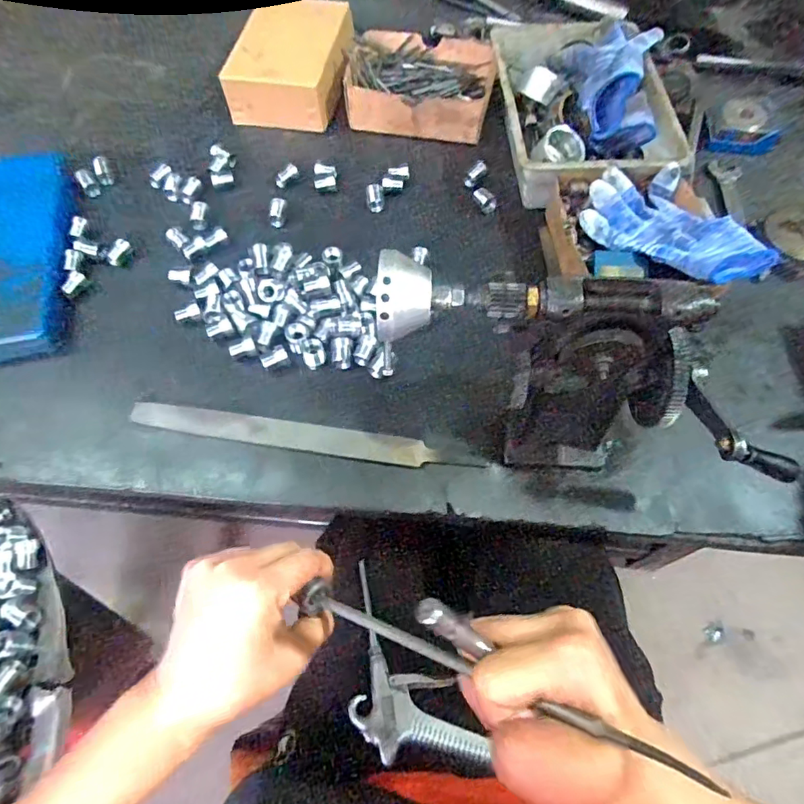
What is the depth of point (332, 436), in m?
0.435
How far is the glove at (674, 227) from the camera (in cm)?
49.7
